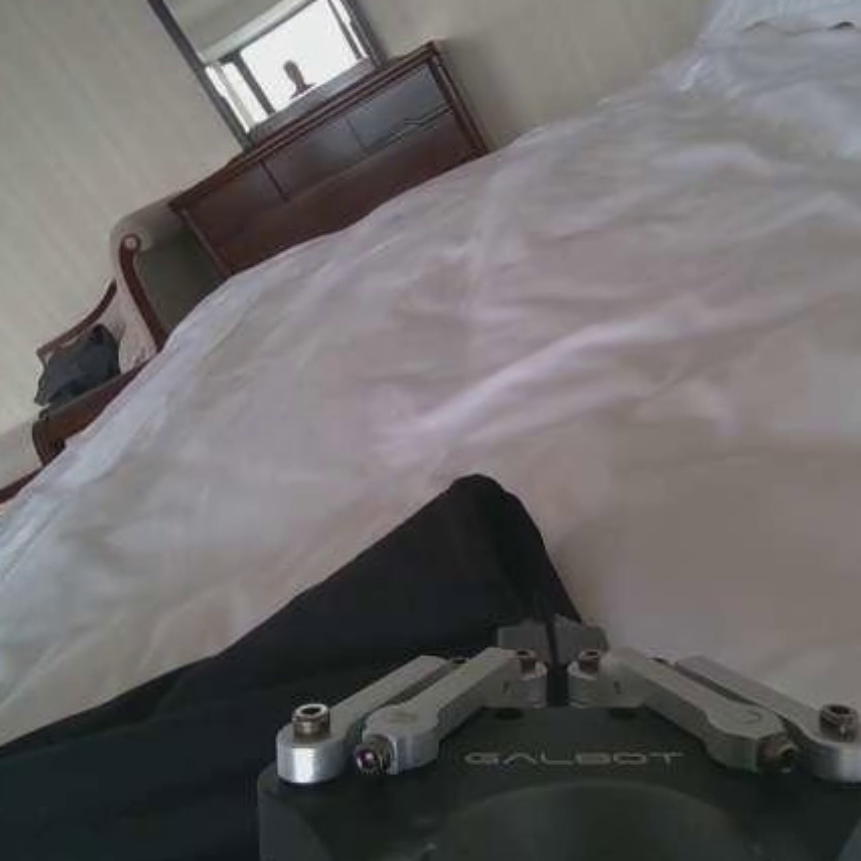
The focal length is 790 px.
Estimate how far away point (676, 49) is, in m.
3.103
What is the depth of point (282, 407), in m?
0.643
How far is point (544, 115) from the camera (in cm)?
322.1
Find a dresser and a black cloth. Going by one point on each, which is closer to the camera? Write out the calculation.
Dresser: pixel (399, 129), depth ≈ 284.9 cm
Black cloth: pixel (81, 367), depth ≈ 316.6 cm
Depths: 284.9 < 316.6
Answer: dresser
